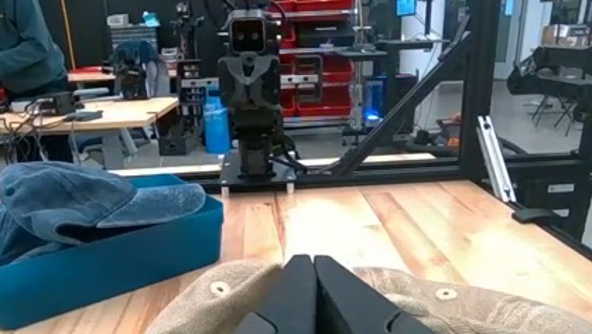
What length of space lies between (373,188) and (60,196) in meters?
0.49

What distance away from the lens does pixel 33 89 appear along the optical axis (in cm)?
248.1

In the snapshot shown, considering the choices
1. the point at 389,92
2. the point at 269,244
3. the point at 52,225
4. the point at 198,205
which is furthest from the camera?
the point at 389,92

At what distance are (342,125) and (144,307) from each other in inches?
172.21

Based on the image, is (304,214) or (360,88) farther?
(360,88)

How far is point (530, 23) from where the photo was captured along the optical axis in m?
4.81

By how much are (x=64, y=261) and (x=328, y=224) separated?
13.52 inches

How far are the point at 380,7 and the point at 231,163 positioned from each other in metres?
4.35

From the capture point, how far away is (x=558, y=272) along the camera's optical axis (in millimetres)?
494

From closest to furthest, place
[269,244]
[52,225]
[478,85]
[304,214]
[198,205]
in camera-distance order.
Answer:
1. [52,225]
2. [198,205]
3. [269,244]
4. [304,214]
5. [478,85]

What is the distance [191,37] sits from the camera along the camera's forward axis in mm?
4822

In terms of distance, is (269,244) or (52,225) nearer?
(52,225)

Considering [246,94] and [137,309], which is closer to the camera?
[137,309]

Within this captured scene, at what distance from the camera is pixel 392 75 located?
4356 mm

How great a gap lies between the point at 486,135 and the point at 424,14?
3898 millimetres

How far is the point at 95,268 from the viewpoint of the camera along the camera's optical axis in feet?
1.42

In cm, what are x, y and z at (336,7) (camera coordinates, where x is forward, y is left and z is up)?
(474.9, -40.3, 159.1)

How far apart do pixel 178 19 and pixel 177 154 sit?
10.461ft

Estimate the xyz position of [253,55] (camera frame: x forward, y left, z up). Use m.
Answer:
(0.585, 0.054, 0.139)

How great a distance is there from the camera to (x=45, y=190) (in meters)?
0.42

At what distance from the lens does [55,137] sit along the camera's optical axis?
2.20 meters

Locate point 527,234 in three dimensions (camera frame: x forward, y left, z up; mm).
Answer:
(590, -294, -86)

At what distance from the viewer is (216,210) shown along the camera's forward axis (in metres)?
0.51
